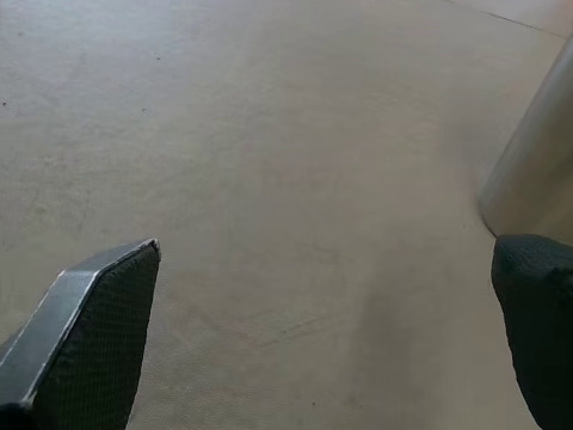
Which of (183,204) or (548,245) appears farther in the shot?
(183,204)

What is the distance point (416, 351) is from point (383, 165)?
0.267 ft

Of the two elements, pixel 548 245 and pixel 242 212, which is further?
pixel 242 212

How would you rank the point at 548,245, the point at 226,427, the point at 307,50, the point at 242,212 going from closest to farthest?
1. the point at 548,245
2. the point at 226,427
3. the point at 242,212
4. the point at 307,50

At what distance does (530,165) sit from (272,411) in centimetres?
12.1

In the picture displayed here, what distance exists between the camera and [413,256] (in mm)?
164

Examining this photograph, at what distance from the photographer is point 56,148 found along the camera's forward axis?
165 mm

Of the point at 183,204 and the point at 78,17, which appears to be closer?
the point at 183,204

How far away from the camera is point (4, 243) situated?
0.137m

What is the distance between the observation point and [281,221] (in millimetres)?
162

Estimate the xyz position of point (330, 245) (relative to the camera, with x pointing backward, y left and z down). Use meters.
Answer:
(-0.159, -0.015, 0.010)

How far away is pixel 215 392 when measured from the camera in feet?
0.398

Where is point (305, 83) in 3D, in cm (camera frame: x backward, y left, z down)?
(-22.1, -0.9, -6.2)

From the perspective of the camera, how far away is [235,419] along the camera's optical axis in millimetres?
118

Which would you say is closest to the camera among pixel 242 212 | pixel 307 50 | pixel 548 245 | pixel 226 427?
pixel 548 245

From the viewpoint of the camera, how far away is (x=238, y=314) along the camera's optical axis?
0.137 m

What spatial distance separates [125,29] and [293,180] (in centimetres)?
11.8

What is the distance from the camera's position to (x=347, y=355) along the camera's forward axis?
0.135 metres

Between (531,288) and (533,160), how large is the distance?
10.1cm

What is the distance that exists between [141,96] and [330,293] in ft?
0.369

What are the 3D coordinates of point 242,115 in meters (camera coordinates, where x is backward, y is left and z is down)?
(-0.196, 0.018, -0.042)

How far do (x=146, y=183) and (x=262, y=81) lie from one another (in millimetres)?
81

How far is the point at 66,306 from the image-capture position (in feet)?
0.219
